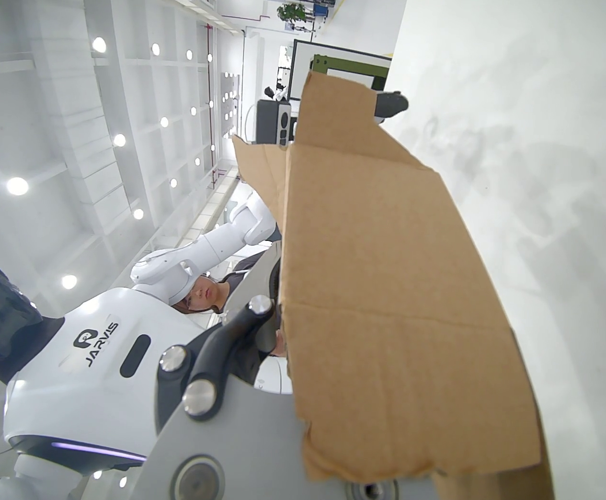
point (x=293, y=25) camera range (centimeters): 487.9
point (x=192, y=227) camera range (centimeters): 635.4
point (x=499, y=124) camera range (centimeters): 23.5
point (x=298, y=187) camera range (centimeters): 8.9
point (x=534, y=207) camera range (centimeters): 19.9
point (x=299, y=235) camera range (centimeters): 7.6
